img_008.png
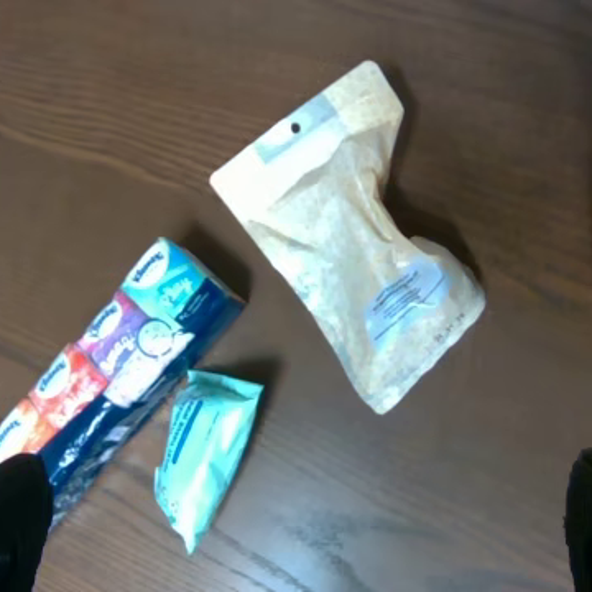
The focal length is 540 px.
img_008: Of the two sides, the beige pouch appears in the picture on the right.
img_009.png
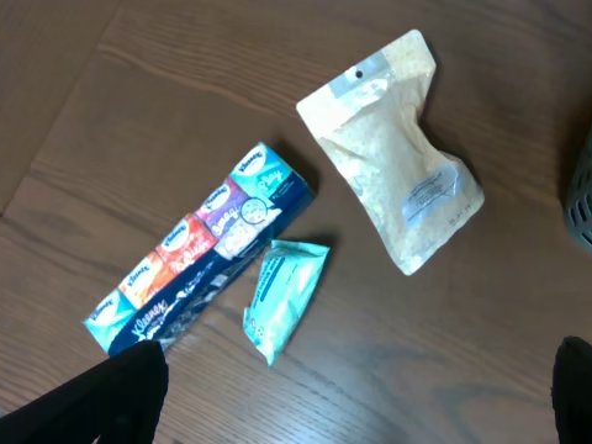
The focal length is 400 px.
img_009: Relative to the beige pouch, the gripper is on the left.
